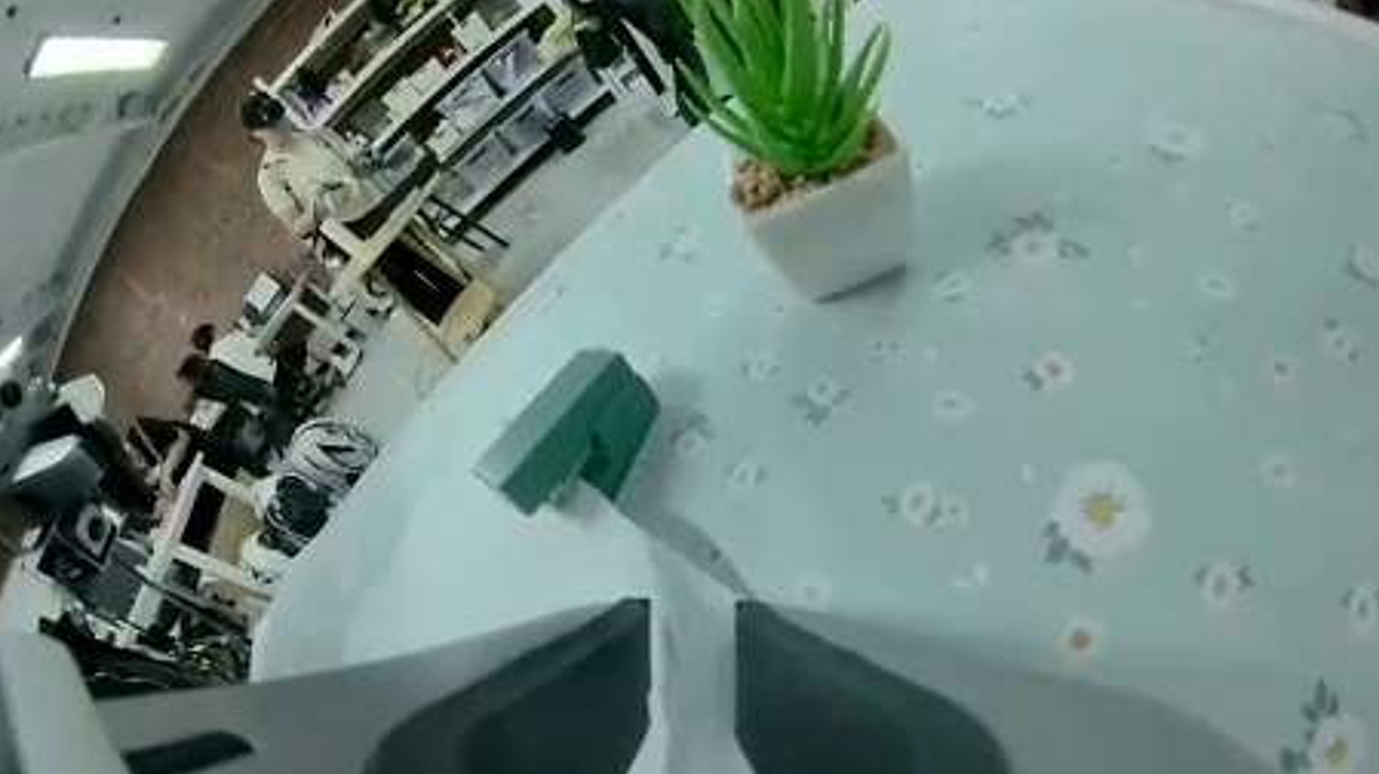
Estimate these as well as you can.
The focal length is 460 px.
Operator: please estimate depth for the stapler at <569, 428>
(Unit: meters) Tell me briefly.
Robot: In this image, the depth of the stapler at <569, 428> is roughly 0.143 meters.
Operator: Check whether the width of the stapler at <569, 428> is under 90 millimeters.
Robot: yes
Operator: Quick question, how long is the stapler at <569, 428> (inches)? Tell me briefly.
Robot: The true length of the stapler at <569, 428>, not its pixel size, is 2.3 inches.
